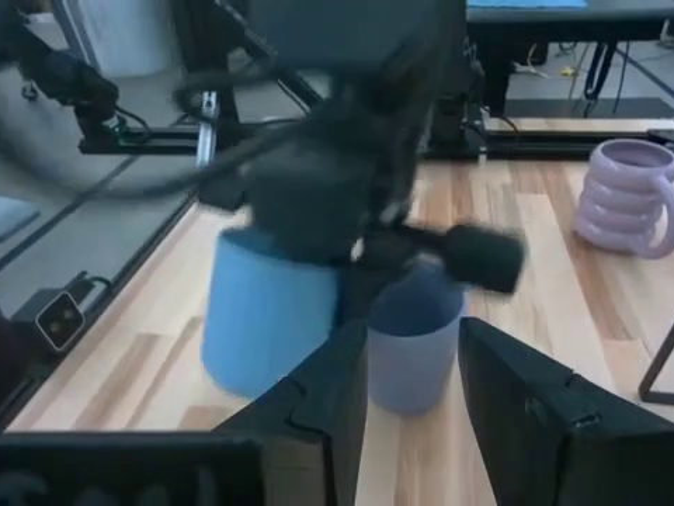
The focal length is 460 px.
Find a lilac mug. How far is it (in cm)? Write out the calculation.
Location: (628, 194)
Opposite edges: (623, 250), (649, 142)
Size in the image = sqrt((649 - 623)^2 + (250 - 142)^2) = 111 px
True size: about 12.3 cm
Distance = focal length * true size / size in the image = 460 * 12.3 / 111 = 51.0 cm
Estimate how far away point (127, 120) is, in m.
0.817
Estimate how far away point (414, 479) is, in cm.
32.3
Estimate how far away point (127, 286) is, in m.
0.510
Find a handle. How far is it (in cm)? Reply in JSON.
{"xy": [650, 252], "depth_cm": 47.4}
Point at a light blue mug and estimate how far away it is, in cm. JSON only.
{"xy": [273, 295], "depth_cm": 24.1}
